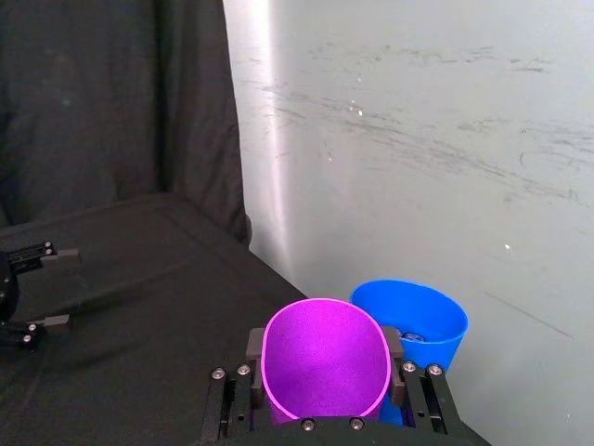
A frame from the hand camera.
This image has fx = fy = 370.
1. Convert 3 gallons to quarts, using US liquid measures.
3 US gallons is 12 quarts.
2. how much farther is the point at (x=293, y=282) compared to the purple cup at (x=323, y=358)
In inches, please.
Approximately 37.7 inches.
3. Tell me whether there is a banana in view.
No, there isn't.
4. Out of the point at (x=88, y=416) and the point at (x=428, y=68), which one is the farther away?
The point at (x=428, y=68).
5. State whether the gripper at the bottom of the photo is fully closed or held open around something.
The gripper is held open around a cup.
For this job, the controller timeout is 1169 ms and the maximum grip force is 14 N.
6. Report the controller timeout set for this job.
The controller timeout is 1169 ms.
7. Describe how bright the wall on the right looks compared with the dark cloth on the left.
The wall is much brighter.
